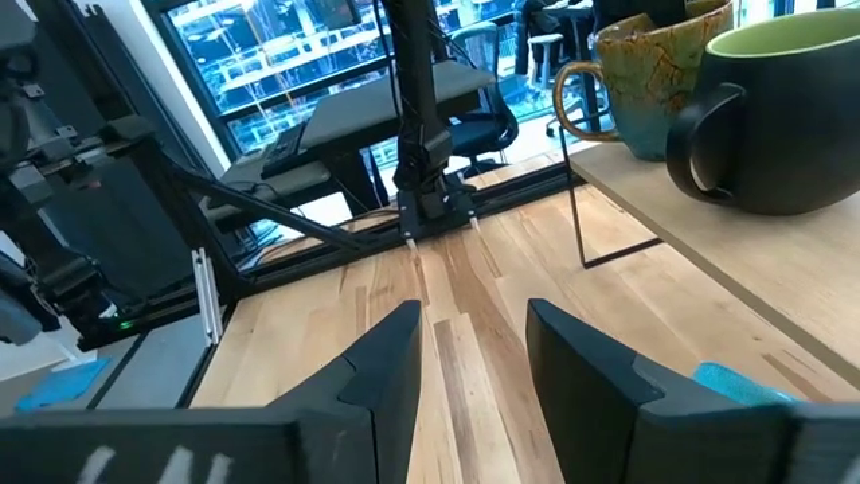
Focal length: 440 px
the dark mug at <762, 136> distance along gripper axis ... 15.7 centimeters
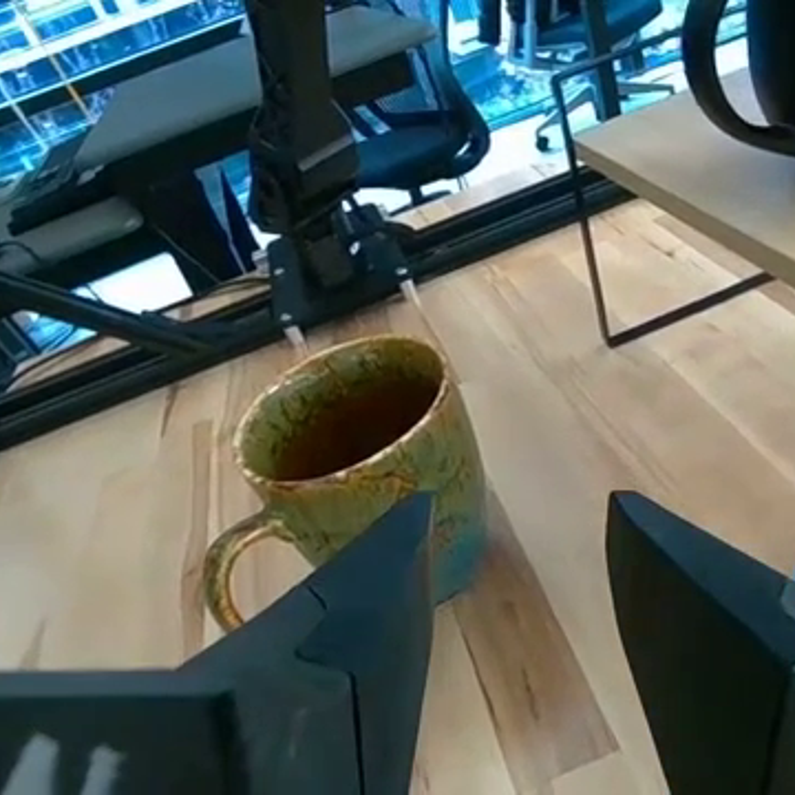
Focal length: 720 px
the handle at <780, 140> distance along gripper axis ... 20.0 centimeters
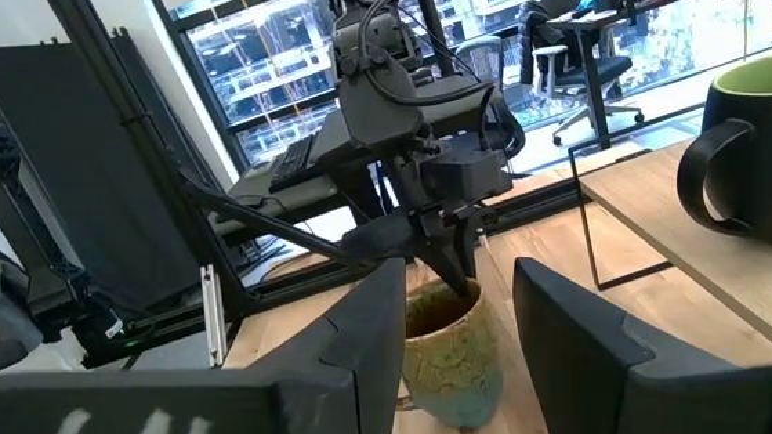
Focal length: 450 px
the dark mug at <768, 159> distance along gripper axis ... 15.1 centimeters
